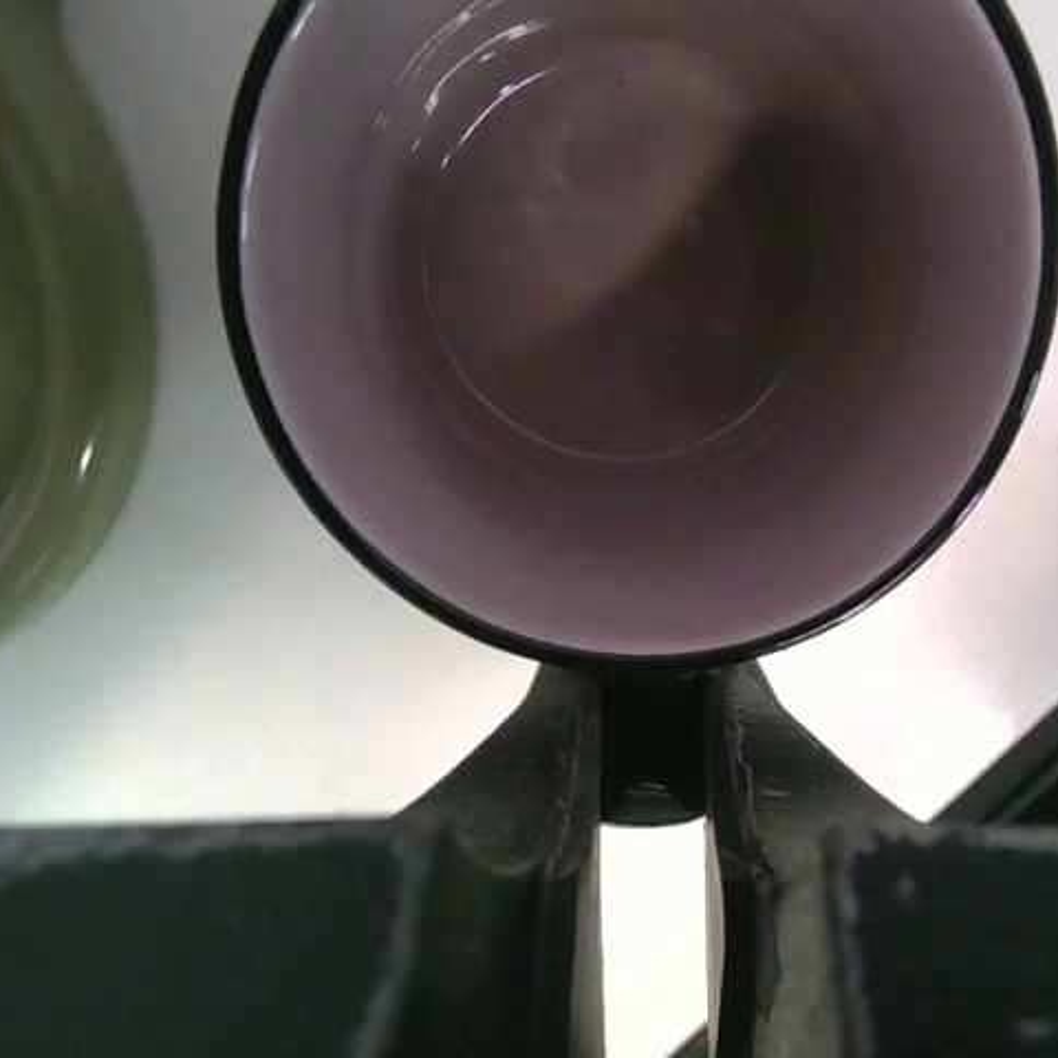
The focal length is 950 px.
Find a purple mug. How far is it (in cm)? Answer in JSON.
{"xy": [644, 236], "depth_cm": 15.5}
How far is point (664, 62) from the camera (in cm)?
13.6
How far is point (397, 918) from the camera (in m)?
0.032
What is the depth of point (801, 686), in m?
0.212
